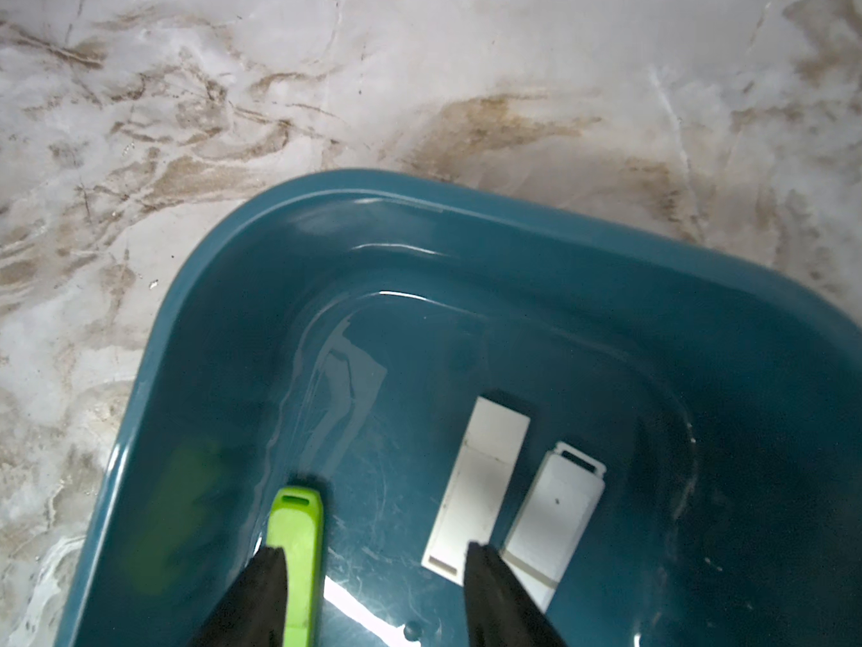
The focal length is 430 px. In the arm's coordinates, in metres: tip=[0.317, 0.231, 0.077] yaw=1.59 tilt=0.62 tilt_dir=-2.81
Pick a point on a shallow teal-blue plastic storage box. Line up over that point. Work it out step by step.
Shallow teal-blue plastic storage box: pixel (438, 206)
Spot straight below the gripper: (414, 499)
Gap right in the picture ≈ 0.013 m
Gap up in the picture ≈ 0.074 m
Picture right, in the arm's axes = (cos(yaw), sin(yaw)) = (cos(1.59), sin(1.59)) = (-0.019, 1.000)
Picture up, in the arm's axes = (-sin(yaw), cos(yaw)) = (-1.000, -0.019)
Move = gap right * picture right + gap up * picture up = 0.013 * (-0.019, 1.000) + 0.074 * (-1.000, -0.019) = (-0.074, 0.012) m
Goal = tip + move = (0.317, 0.231) + (-0.074, 0.012) = (0.243, 0.243) m
Length of the move = sqrt((-0.074)^2 + 0.012^2) = 0.075 m
Lined up already (within 0.02 m)? 0.075 >= 0.02, so no
